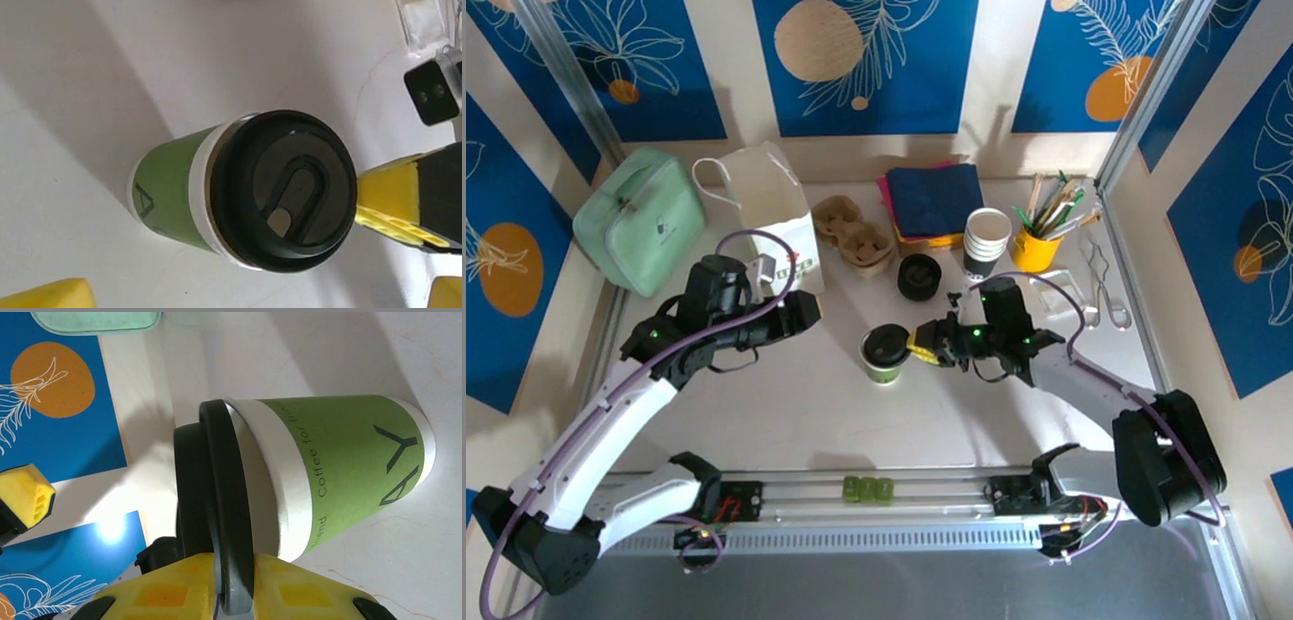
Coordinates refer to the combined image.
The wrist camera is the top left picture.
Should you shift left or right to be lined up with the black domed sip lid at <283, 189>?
right
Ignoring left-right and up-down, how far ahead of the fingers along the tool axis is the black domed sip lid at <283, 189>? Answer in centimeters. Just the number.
13.8
